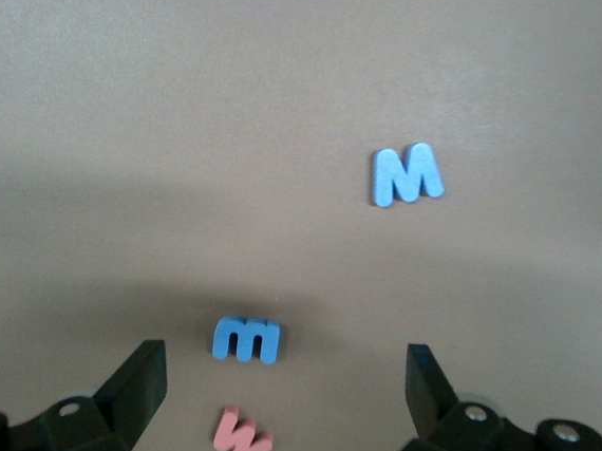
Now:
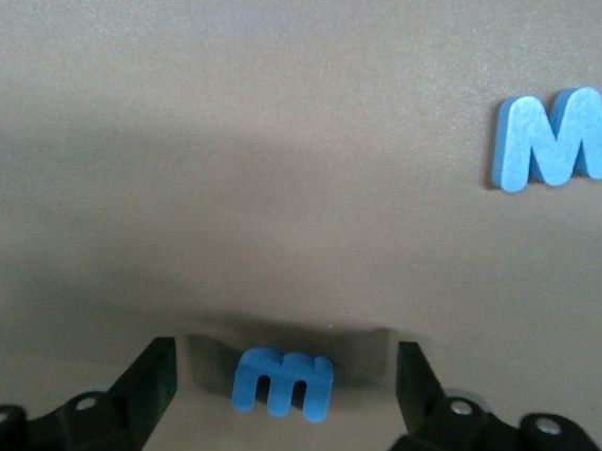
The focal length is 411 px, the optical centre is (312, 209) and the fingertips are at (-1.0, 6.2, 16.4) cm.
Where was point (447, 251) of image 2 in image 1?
[348, 246]
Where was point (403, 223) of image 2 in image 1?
[320, 228]
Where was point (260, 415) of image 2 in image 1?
[232, 361]
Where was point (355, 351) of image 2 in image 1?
[292, 314]
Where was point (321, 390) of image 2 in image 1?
[272, 341]
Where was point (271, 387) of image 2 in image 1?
[239, 340]
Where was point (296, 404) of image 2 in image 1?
[255, 352]
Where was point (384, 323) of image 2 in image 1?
[311, 296]
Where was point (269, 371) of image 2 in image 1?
[237, 329]
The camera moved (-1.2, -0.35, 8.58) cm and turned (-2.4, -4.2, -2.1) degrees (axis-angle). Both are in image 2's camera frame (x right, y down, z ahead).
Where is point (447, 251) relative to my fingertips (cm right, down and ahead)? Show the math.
Same point in image 1: (348, 246)
Lens distortion: small
Corrected for the turn = (348, 246) rotated by (2.4, 4.2, 2.1) degrees = (377, 231)
Parallax in x = 377 − 447 = -70 px
Pixels from centre = 377 − 312 = 65 px
Depth = (focal length × move right − pixels from centre × move ahead) / parallax = (411 × (-1.2) − 65 × 8.58) / (-70) = (-493.2 − 557.7) / (-70) = -1050.9 / (-70) = 15.0 cm
Right of the camera = (x − centre x) × depth / focal length = (447 − 312) × 15.0 / 411 = 4.9 cm
Down from the camera = (y − centre y) × depth / focal length = (251 − 209) × 15.0 / 411 = 1.5 cm
Offset = (right, down, depth) − fingertips = (4.9, 1.5, 15.0) − (-1.0, 6.2, 16.4) = (5.9, -4.7, -1.4) cm
Would the fingertips close on that exact spot? no
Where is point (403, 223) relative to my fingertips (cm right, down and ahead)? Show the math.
Same point in image 1: (320, 228)
Lens distortion: small
Corrected for the turn = (320, 228) rotated by (2.4, 4.2, 2.1) degrees = (350, 212)
Parallax in x = 350 − 403 = -53 px
Pixels from centre = 350 − 312 = 38 px
Depth = (focal length × move right − pixels from centre × move ahead) / parallax = (411 × (-1.2) − 38 × 8.58) / (-53) = (-493.2 − 326.04) / (-53) = -819.24 / (-53) = 15.5 cm
Right of the camera = (x − centre x) × depth / focal length = (403 − 312) × 15.5 / 411 = 3.4 cm
Down from the camera = (y − centre y) × depth / focal length = (223 − 209) × 15.5 / 411 = 0.5 cm
Offset = (right, down, depth) − fingertips = (3.4, 0.5, 15.5) − (-1.0, 6.2, 16.4) = (4.4, -5.7, -0.9) cm
Would the fingertips close on that exact spot? no
